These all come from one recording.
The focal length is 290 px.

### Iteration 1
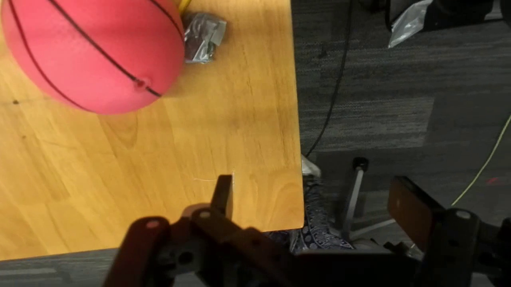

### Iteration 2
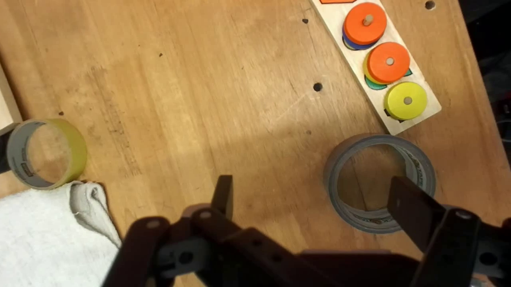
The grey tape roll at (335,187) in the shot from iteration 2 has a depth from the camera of 264 mm.
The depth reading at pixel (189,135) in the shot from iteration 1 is 335 mm.
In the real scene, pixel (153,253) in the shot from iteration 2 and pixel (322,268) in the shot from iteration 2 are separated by 53 mm, point to point.
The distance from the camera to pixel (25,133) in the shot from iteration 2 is 353 mm.
